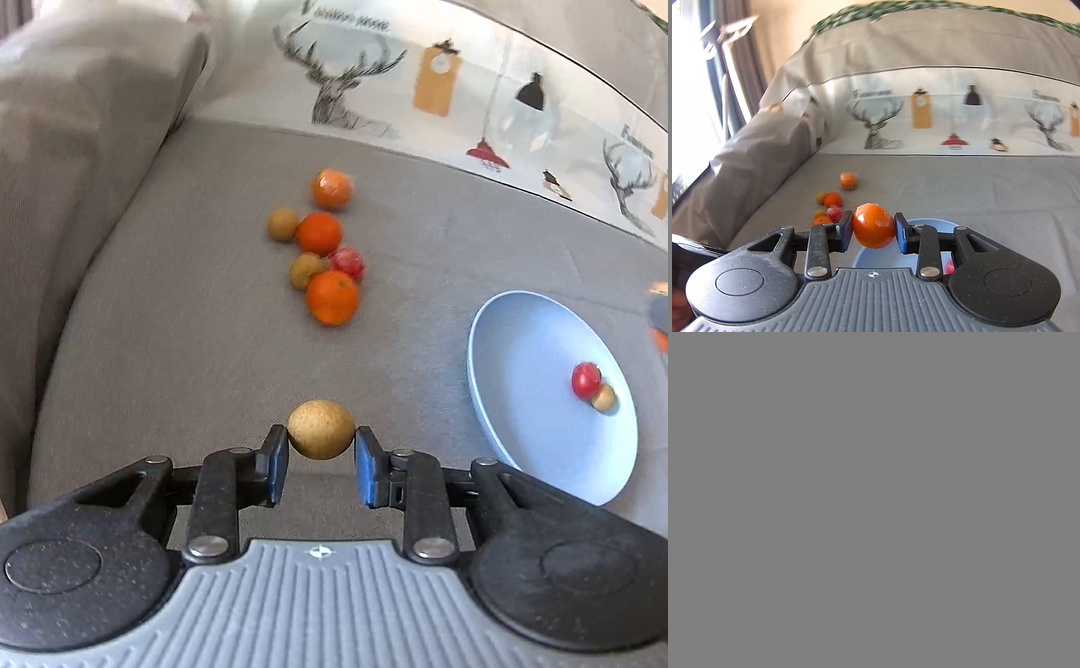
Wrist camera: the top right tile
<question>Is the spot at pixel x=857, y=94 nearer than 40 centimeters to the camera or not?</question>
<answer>no</answer>
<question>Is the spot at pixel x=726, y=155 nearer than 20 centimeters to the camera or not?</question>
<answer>no</answer>
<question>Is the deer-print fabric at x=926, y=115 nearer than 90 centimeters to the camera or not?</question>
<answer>yes</answer>
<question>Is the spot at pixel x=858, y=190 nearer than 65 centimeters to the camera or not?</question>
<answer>yes</answer>
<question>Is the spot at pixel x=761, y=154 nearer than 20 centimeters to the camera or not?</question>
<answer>no</answer>
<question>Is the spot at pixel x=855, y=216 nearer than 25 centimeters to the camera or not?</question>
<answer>yes</answer>
